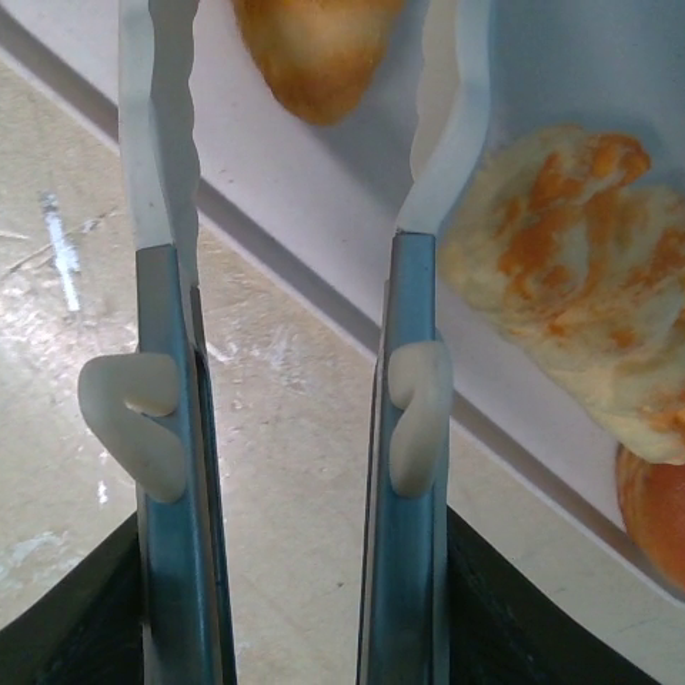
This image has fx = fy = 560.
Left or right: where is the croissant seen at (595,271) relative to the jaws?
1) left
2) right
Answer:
2
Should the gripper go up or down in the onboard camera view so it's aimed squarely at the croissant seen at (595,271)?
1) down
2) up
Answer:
2
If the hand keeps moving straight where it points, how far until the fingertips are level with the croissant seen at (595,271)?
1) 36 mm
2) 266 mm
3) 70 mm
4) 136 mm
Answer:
3
